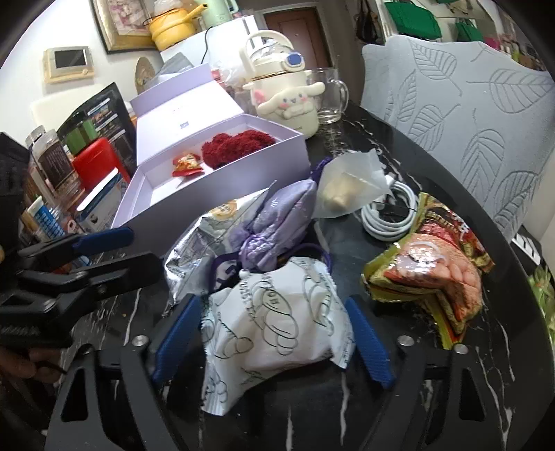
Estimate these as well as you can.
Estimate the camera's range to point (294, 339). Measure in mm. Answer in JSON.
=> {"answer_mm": 85}
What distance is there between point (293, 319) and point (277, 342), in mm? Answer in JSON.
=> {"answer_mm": 13}
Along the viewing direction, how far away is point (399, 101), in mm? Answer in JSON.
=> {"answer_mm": 343}
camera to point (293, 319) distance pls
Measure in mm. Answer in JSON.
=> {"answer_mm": 86}
